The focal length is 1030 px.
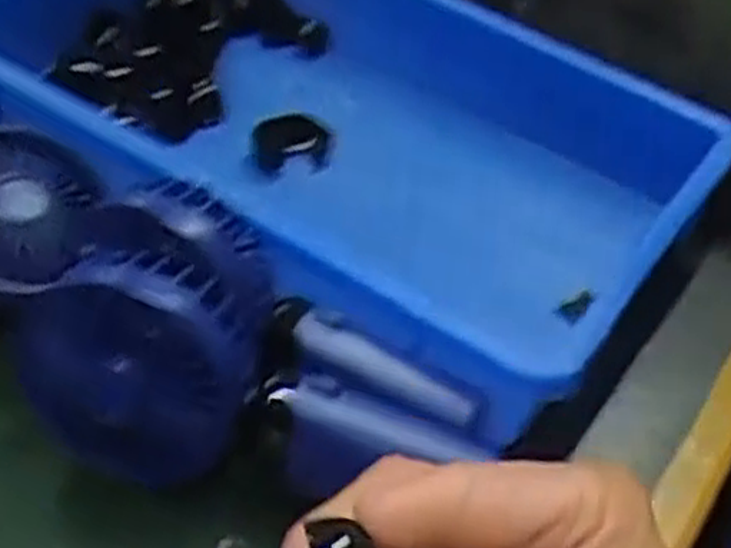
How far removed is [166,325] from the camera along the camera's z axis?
1.195 feet

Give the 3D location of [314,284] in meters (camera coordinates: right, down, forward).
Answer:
(-0.021, 0.004, 0.418)

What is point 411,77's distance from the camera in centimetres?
60.3

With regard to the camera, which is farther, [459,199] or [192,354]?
[459,199]

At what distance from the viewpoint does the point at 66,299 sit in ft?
1.221

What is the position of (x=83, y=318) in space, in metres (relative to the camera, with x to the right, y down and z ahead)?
(-0.102, 0.016, 0.372)

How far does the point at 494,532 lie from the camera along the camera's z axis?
9.21 inches

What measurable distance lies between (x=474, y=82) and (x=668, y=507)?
275 millimetres

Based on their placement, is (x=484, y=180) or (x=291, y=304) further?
(x=484, y=180)

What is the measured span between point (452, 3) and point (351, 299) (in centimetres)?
26.3

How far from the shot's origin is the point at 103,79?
565mm

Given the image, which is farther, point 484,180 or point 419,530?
point 484,180

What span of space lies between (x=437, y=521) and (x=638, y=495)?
0.049 metres

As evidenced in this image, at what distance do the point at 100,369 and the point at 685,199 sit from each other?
0.909 ft

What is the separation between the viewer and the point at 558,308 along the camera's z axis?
1.681ft

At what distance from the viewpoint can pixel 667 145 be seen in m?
0.572

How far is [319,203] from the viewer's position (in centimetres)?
55.3

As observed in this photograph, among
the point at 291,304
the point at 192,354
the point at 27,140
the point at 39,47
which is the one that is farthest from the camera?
the point at 39,47

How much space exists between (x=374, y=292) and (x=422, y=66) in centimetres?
23.3

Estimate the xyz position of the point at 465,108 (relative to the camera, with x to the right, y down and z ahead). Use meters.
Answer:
(0.058, -0.096, 0.598)

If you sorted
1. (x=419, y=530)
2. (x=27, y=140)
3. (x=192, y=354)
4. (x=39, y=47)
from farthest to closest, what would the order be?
(x=39, y=47), (x=27, y=140), (x=192, y=354), (x=419, y=530)

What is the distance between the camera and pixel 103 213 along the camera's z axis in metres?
0.404

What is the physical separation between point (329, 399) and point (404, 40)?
29.4 centimetres
